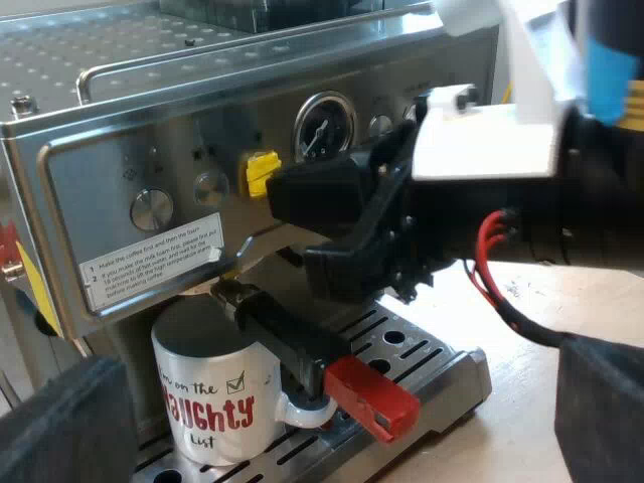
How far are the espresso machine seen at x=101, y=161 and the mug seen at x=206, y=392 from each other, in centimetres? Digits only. 18.9
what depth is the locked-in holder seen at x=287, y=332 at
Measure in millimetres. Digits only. 316
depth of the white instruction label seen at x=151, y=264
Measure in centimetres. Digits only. 28.3
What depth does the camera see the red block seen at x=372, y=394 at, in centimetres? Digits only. 28.1
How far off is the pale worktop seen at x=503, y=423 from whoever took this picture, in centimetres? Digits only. 52.3
